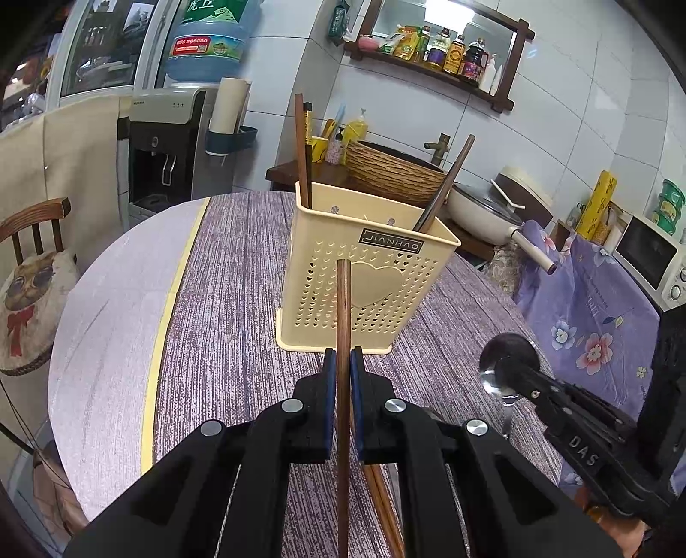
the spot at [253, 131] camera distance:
0.693 metres.
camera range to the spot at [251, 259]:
0.365 metres.
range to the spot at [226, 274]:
0.326 metres.
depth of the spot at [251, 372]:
0.231 metres.
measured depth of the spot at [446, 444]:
0.066 metres.
